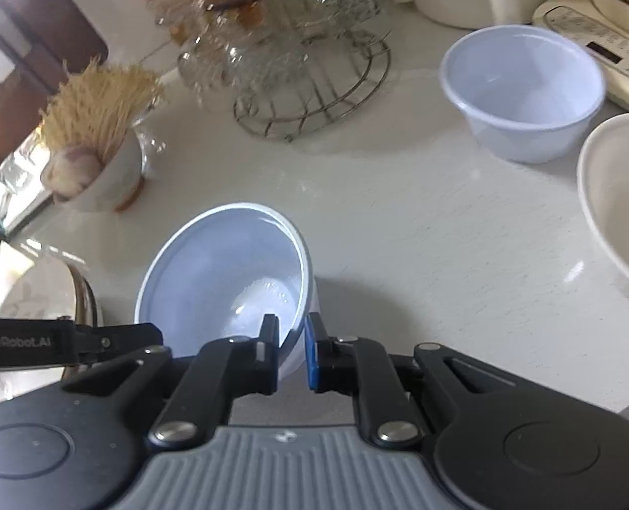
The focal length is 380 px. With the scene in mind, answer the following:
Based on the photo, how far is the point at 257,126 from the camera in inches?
13.74

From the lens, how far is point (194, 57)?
0.953 feet

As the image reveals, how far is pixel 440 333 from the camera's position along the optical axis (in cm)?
20.2

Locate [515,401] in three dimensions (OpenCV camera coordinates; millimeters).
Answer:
(39, 29, 62)

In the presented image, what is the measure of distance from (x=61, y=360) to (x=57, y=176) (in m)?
0.245

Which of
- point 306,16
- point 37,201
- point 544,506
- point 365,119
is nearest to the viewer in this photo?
point 544,506

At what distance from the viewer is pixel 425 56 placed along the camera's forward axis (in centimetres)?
31.0

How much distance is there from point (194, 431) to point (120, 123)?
34.2cm

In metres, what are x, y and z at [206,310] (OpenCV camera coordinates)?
(-0.060, 0.032, 0.204)

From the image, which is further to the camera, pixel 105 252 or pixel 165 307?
pixel 105 252

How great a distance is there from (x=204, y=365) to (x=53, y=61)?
1.706 feet

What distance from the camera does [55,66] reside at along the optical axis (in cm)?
37.6

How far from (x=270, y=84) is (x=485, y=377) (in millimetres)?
262

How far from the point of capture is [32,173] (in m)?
0.502

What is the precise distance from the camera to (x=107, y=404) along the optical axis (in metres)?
0.059

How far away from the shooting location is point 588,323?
6.58 inches

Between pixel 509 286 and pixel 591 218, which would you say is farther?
pixel 509 286

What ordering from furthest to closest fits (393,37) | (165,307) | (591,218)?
(393,37) > (165,307) > (591,218)

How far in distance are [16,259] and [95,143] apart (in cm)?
30.8

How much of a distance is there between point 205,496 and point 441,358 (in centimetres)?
6.4

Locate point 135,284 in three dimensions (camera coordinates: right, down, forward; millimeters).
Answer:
(-161, 28, 314)

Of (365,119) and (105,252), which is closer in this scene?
(365,119)

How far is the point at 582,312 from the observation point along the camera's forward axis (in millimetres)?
171
